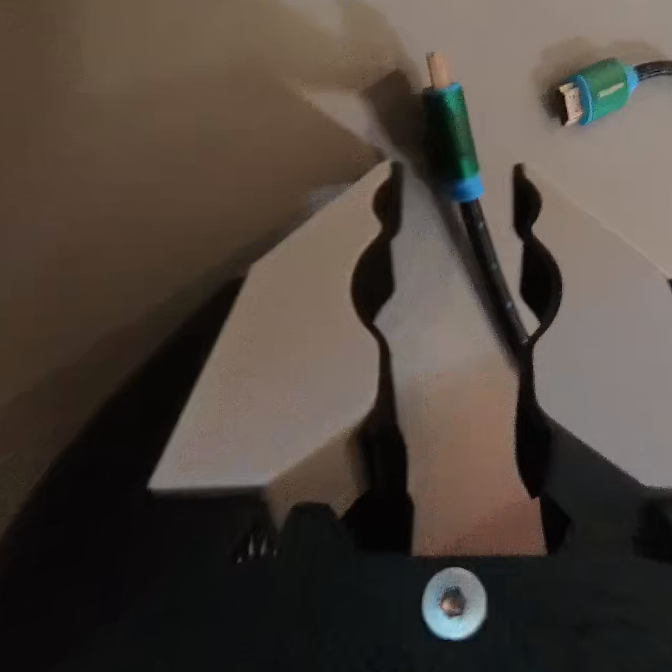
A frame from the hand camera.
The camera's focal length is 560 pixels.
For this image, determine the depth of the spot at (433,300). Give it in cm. 16.3cm
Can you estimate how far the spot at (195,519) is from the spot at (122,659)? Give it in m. 0.015m
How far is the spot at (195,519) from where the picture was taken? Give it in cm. 7.1cm
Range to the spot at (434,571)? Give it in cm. 5.8cm
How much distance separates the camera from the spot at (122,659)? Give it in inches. 2.3in
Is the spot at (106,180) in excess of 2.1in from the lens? yes
